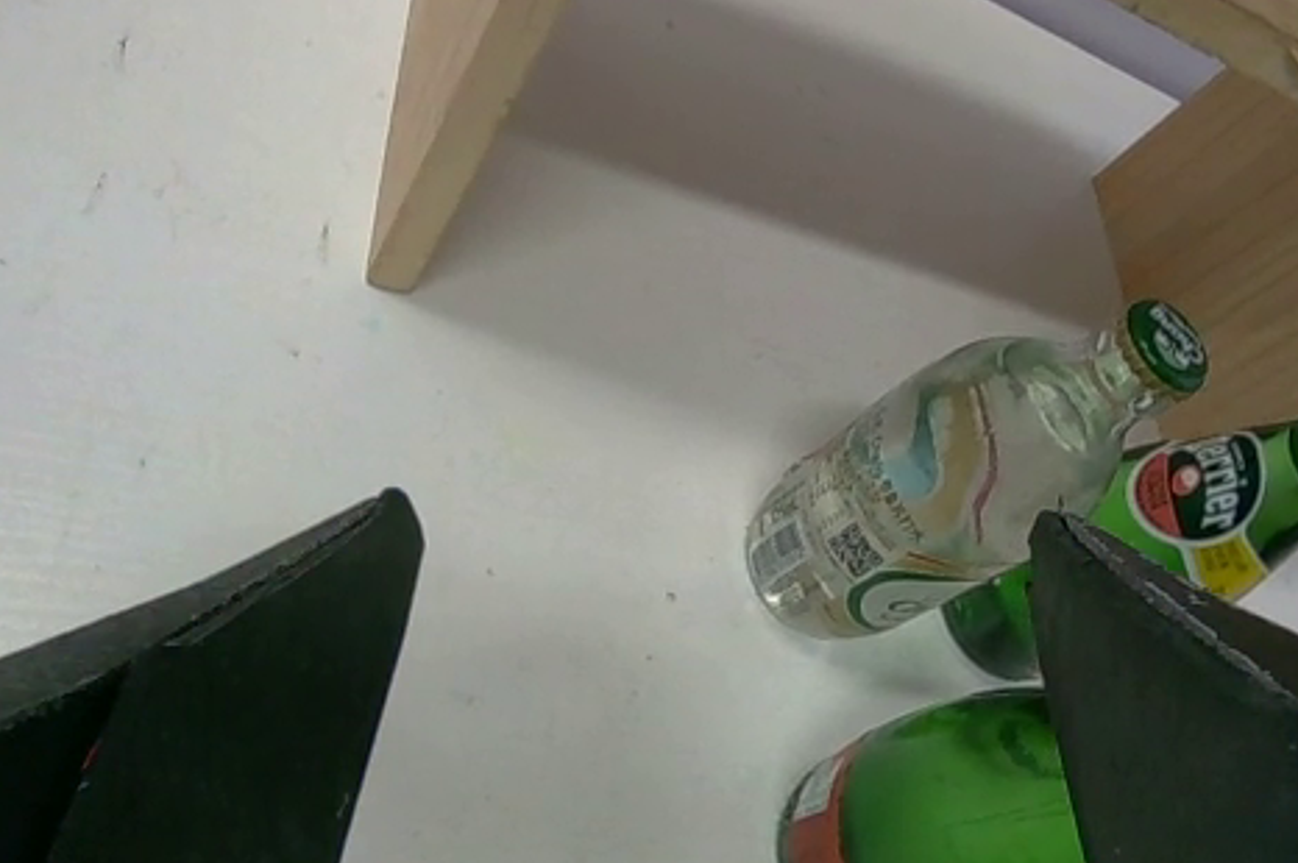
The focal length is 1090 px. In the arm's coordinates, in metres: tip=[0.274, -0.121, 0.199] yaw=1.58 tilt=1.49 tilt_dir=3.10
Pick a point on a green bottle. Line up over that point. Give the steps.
Green bottle: pixel (928, 844)
Spot straight below the gripper: (357, 809)
Error right in the picture ≈ 0.126 m
Error up in the picture ≈ -0.006 m
Picture right, in the arm's axes = (cos(yaw), sin(yaw)) = (cos(1.58), sin(1.58)) = (-0.009, 1.000)
Picture up, in the arm's axes = (-sin(yaw), cos(yaw)) = (-1.000, -0.009)
Move = error right · picture right + error up · picture up = 0.126 · (-0.009, 1.000) + (-0.006) · (-1.000, -0.009) = (0.005, 0.126) m
Target = tip + move = (0.274, -0.121) + (0.005, 0.126) = (0.279, 0.005) m
Distance to move = √(0.005² + 0.126²) = 0.126 m
Already lined up (within 0.02 m)? 0.126 ≥ 0.02, so no
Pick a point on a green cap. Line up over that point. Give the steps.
Green cap: pixel (1165, 349)
Spot straight below the gripper: (357, 809)
Error right in the picture ≈ 0.131 m
Error up in the picture ≈ 0.093 m
Picture right, in the arm's axes = (cos(yaw), sin(yaw)) = (cos(1.58), sin(1.58)) = (-0.009, 1.000)
Picture up, in the arm's axes = (-sin(yaw), cos(yaw)) = (-1.000, -0.009)
Move = error right · picture right + error up · picture up = 0.131 · (-0.009, 1.000) + 0.093 · (-1.000, -0.009) = (-0.094, 0.130) m
Target = tip + move = (0.274, -0.121) + (-0.094, 0.130) = (0.180, 0.009) m
Distance to move = √((-0.094)² + 0.130²) = 0.160 m
Already lined up (within 0.02 m)? 0.160 ≥ 0.02, so no
